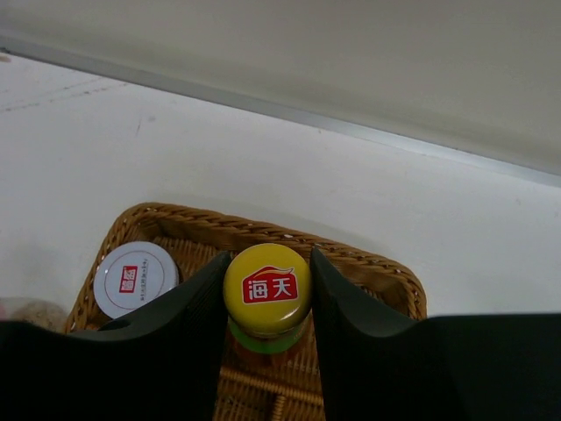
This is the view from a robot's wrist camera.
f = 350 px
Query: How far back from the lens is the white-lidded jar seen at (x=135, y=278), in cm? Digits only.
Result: 26.0
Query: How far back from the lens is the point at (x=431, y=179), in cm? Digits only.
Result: 41.5
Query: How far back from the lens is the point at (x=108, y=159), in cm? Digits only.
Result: 41.7
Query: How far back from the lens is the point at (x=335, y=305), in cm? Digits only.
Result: 8.6
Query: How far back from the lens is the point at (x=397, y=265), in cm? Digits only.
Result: 30.9
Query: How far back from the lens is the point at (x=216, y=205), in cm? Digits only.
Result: 39.6
